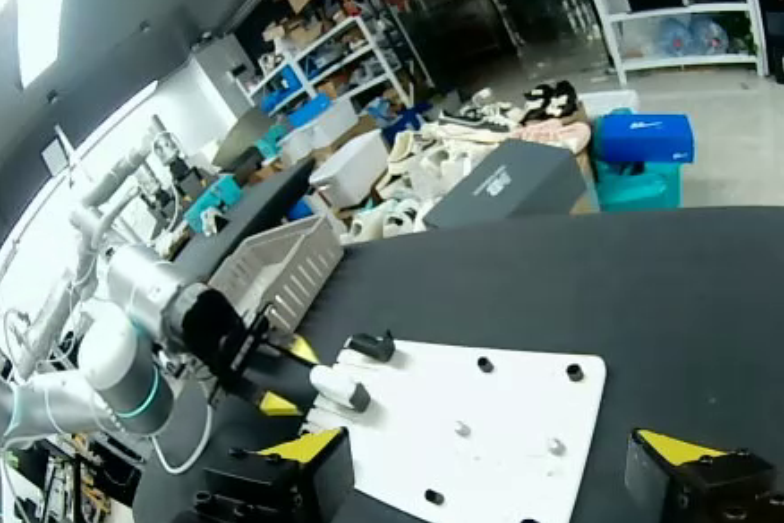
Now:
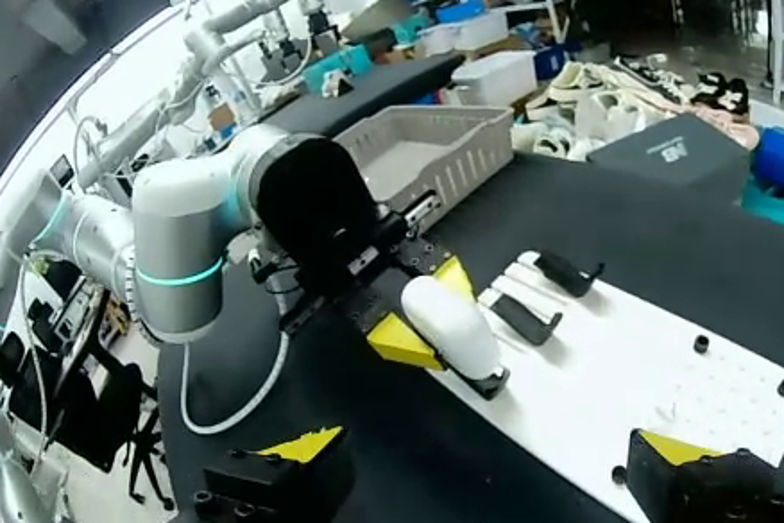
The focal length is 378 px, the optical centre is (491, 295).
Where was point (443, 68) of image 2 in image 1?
[298, 178]
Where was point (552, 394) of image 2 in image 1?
[378, 447]
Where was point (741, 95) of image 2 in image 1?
[567, 97]
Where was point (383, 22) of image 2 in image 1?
[247, 141]
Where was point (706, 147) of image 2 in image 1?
[528, 166]
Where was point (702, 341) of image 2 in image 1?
[483, 361]
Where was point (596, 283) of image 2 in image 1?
[398, 344]
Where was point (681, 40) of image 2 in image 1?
[524, 60]
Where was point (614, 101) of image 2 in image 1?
[445, 154]
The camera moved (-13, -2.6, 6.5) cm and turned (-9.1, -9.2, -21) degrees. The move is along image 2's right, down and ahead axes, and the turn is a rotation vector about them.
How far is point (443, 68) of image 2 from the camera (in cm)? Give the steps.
Same point in image 1: (298, 178)
Lens distortion: too large to triangulate
Estimated depth ≈ 131.9 cm
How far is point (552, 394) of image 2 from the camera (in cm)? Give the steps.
Same point in image 1: (378, 447)
Lens distortion: too large to triangulate
Estimated depth ≈ 27.8 cm
